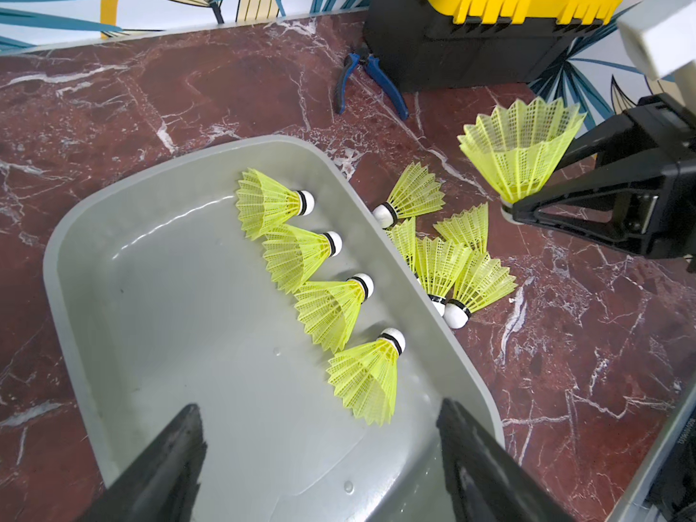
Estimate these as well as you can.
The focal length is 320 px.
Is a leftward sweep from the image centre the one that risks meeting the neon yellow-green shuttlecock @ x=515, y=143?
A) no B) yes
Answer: A
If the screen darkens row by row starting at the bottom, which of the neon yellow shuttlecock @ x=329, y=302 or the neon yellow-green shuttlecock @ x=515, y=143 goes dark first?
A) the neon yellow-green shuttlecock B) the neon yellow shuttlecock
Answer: B
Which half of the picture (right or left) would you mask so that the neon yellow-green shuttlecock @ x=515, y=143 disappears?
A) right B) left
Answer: A
